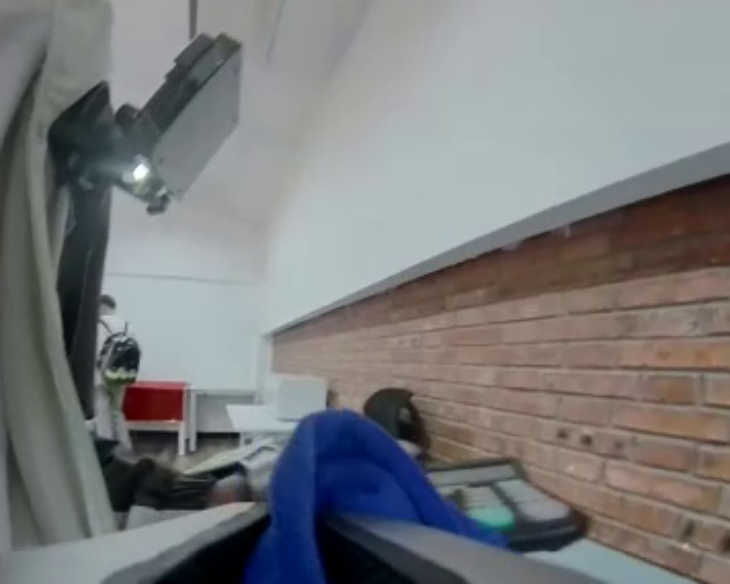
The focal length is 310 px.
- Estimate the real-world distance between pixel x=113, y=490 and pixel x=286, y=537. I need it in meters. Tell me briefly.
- The distance from pixel x=113, y=490 to pixel x=286, y=537 is 0.161 m.
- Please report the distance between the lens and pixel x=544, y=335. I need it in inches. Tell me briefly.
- Pixel x=544, y=335 is at a depth of 29.0 in.
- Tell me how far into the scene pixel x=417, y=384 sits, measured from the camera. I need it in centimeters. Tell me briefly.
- The estimated depth of pixel x=417, y=384 from the camera is 113.3 cm.
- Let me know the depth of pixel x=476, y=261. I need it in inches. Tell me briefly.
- Measured from the camera, pixel x=476, y=261 is 38.5 in away.
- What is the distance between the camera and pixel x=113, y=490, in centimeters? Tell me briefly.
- The estimated depth of pixel x=113, y=490 from the camera is 13.3 cm.
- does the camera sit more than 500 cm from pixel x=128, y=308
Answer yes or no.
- no
